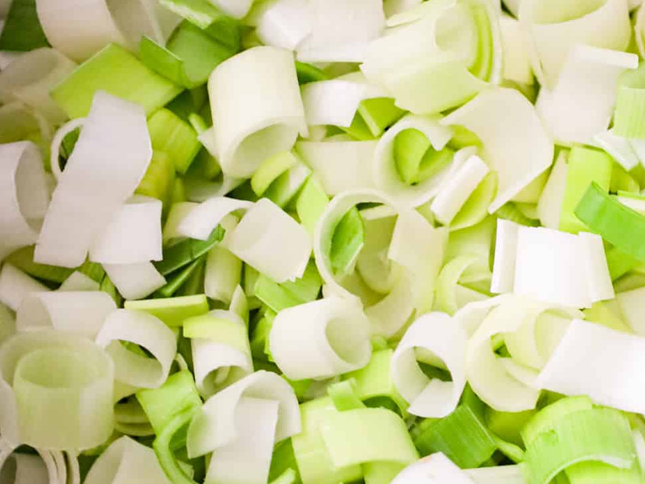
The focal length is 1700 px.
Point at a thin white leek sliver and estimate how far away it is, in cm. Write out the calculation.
Pixel: (94, 181)
Edges: (54, 263), (132, 104)
Apparent span = sqrt((132 - 54)**2 + (263 - 104)**2) = 177 px
Actual span ~ 3.7 cm
Depth = focal length * actual span / apparent span = 1700 * 3.7 / 177 = 35.5 cm
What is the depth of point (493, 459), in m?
0.350
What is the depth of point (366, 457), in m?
0.336
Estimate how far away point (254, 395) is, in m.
0.345
